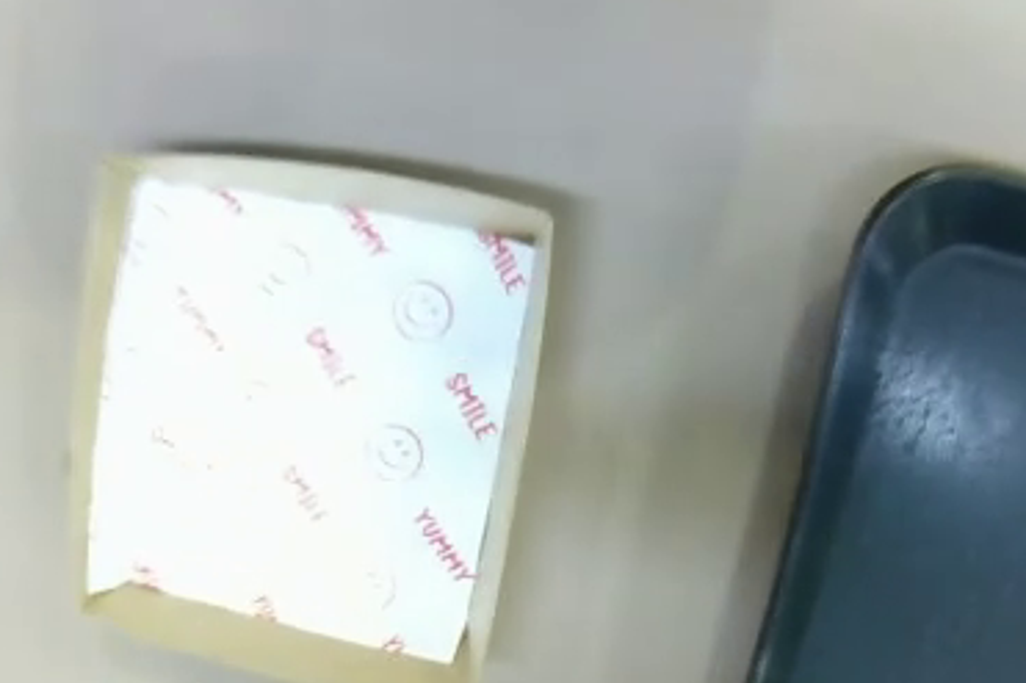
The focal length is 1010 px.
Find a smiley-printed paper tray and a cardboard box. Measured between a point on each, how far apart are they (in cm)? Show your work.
Smiley-printed paper tray: at (311, 335), depth ~ 29.5 cm
Cardboard box: at (247, 634), depth ~ 31.4 cm
Gap in the image plane ~ 9.6 cm
Depth gap = 31.4 - 29.5 = 1.9 cm
Total distance = sqrt(gap in the image plane**2 + depth gap**2) = sqrt(9.6**2 + 1.9**2) = 9.8 cm
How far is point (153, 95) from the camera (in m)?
0.288
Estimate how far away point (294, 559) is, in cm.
31.5
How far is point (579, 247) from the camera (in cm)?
27.5
